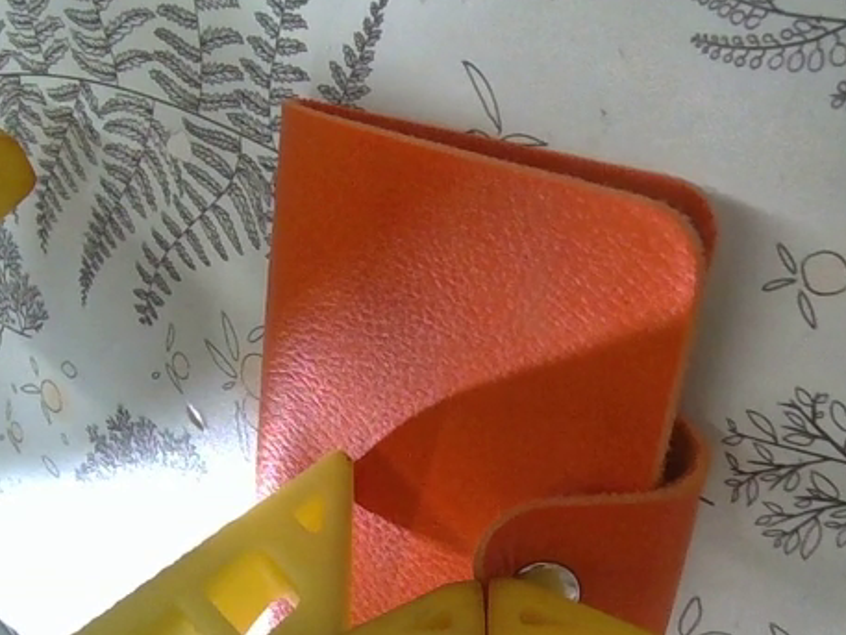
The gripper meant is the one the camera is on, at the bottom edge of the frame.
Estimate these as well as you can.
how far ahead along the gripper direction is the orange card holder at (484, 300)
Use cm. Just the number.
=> 2.4
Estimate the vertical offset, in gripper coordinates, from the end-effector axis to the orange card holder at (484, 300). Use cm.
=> up 3.5
